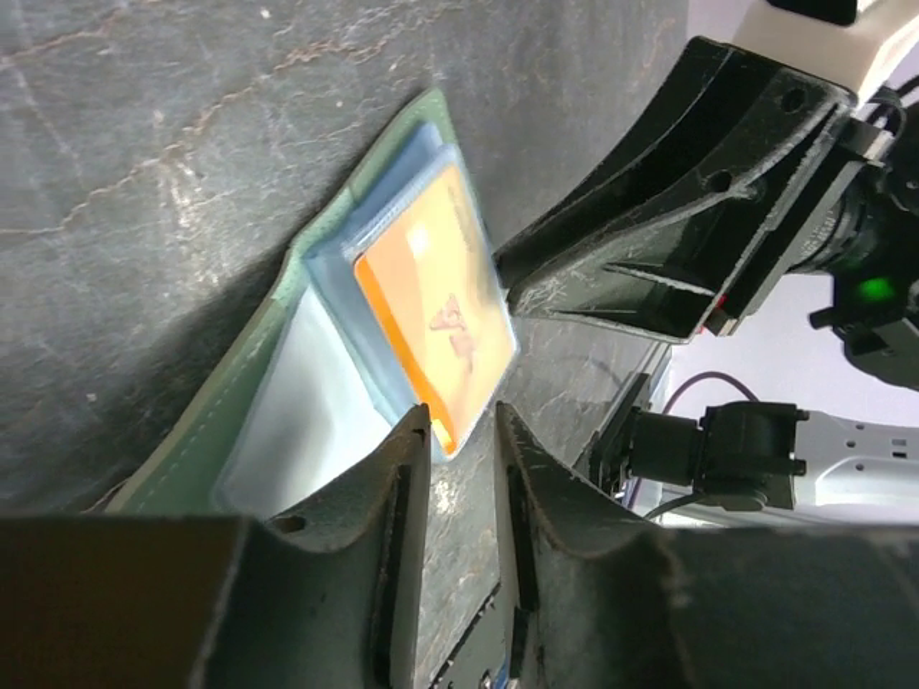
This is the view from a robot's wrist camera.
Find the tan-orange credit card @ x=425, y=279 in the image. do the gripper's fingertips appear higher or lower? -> lower
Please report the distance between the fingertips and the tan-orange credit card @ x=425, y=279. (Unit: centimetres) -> 4.6 centimetres
